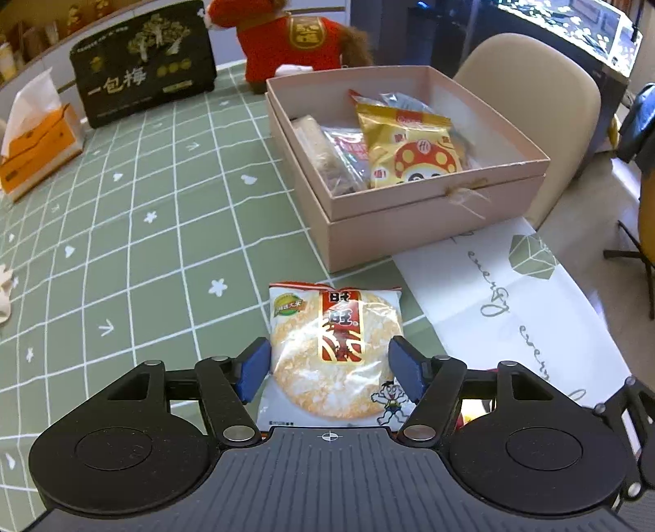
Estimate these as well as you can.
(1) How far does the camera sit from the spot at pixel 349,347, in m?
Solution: about 0.144 m
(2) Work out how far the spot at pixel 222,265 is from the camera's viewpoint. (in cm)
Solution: about 21.6 cm
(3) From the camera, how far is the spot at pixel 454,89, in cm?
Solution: about 27.1 cm
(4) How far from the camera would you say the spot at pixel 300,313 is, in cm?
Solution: about 15.2 cm
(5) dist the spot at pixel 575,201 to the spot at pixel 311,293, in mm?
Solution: about 2044 mm
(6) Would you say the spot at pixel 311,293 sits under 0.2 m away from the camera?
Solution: yes
